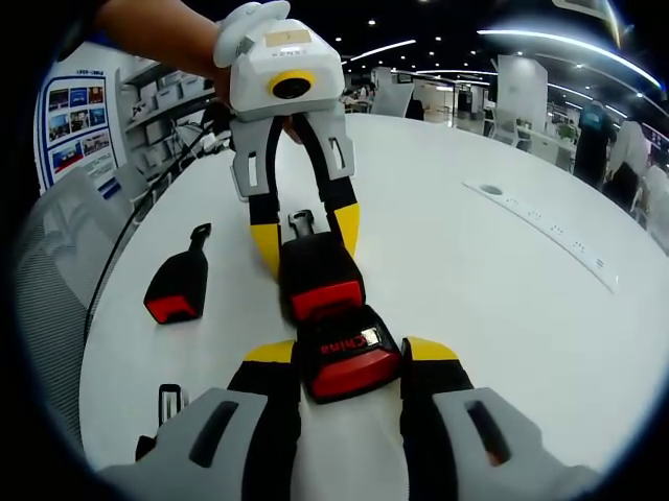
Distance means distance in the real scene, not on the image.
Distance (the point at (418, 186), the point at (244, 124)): 10.8 inches
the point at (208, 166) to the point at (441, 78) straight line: 258.0 inches
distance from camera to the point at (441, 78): 169.2 inches
